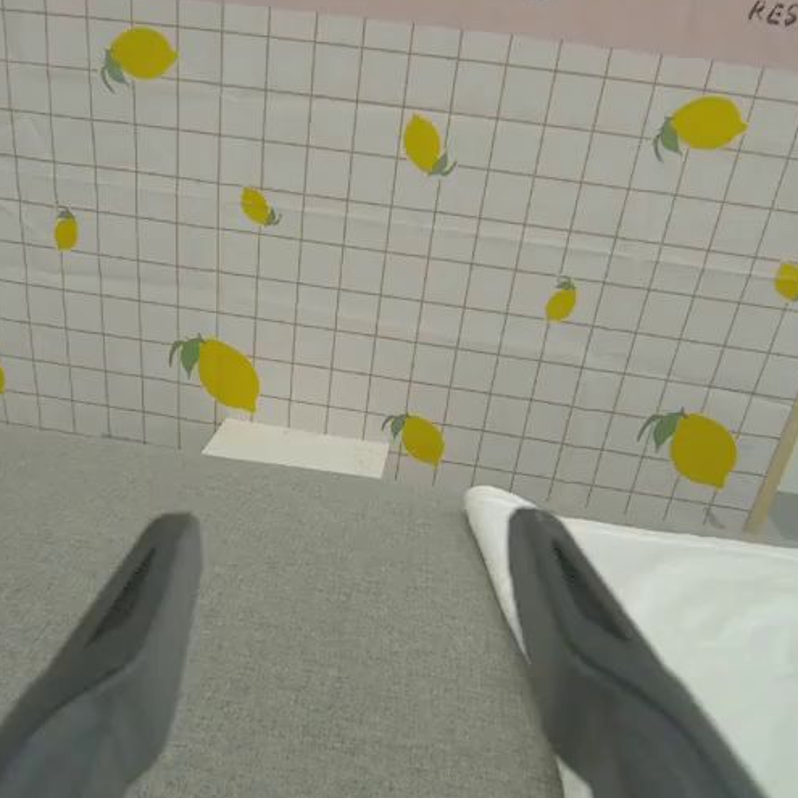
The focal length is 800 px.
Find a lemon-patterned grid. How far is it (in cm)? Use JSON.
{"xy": [382, 294], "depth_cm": 93.8}
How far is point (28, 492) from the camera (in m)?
0.455
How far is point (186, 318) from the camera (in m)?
0.996
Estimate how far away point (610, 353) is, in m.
0.926
